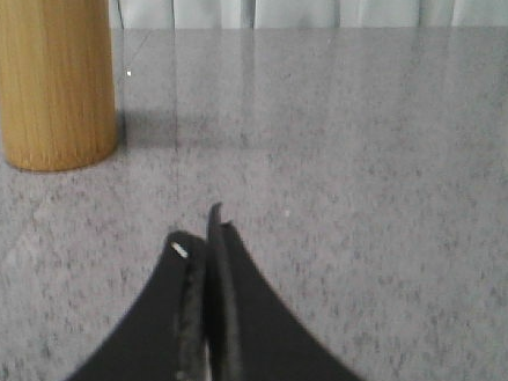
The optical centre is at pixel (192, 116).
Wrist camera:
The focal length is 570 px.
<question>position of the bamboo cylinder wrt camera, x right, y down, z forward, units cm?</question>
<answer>(-8.8, -6.1, 34.5)</answer>
